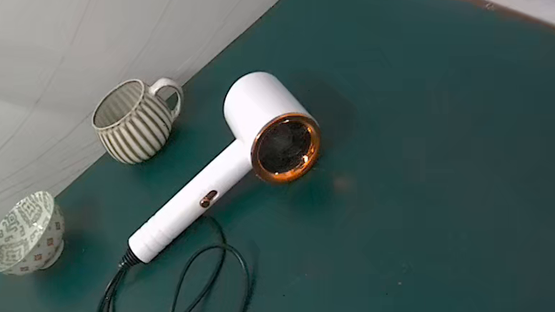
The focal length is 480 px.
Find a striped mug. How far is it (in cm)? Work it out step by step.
Pixel: (132, 119)
Edge pixels: (109, 152), (167, 79)
Span in the image = √((167 - 109)² + (152 - 79)²) = 93 px
Physical span ≈ 12.4 cm
Distance = focal length · physical span / span in the image = 480 · 12.4 / 93 = 64.0 cm
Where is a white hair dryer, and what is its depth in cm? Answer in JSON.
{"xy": [275, 149], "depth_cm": 51.2}
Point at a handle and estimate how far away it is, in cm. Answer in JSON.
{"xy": [161, 84], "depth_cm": 66.6}
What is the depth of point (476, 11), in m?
0.529
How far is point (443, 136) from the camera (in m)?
0.455
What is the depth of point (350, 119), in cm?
53.2
